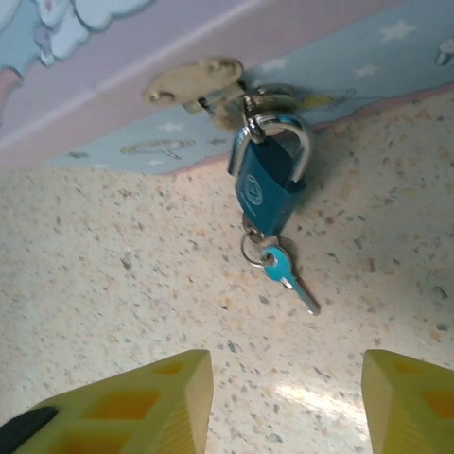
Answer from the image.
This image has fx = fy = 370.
Question: A curtain is lowered over the photo from its top edge. Which of the thin key at pixel (278,270) or the silver shackle gets covered first?
Answer: the silver shackle

Question: If the photo were read like a map with north at the top, which of the thin key at pixel (278,270) or the silver shackle would be further north?
Answer: the silver shackle

